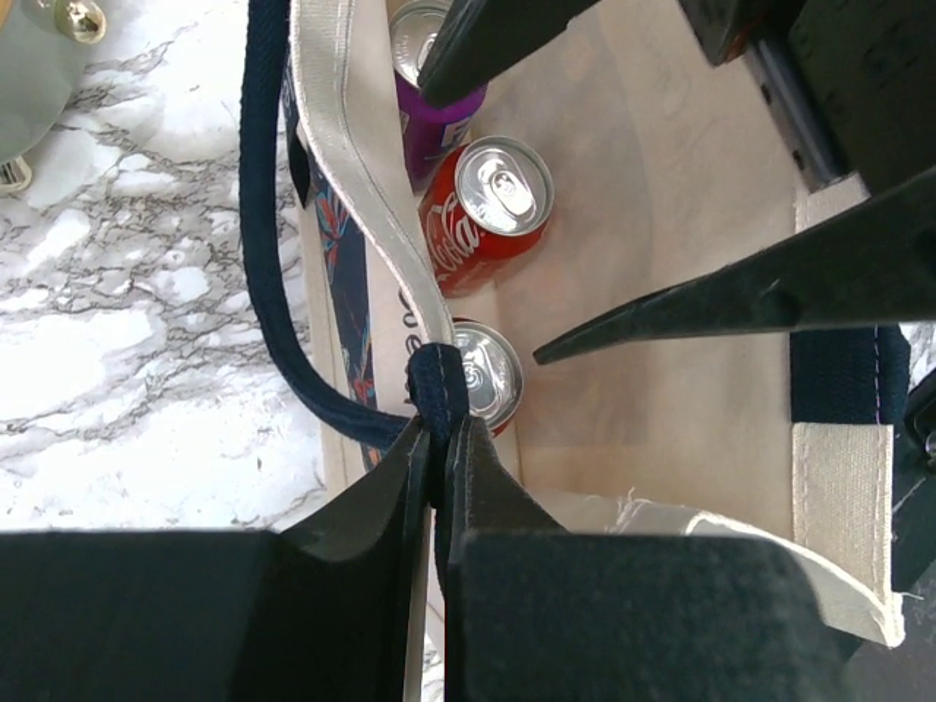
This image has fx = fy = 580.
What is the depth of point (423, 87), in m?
0.17
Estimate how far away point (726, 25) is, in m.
0.14
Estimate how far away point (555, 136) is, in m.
0.34
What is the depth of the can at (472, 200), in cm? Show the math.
Real size ≈ 6.0 cm
Edge pixels: (444, 163), (515, 256)
Size in pixels = √((515 − 444)² + (256 − 163)²) = 117 px
Distance = focal length × real size / size in pixels = 580 × 6.0 / 117 = 29.7 cm
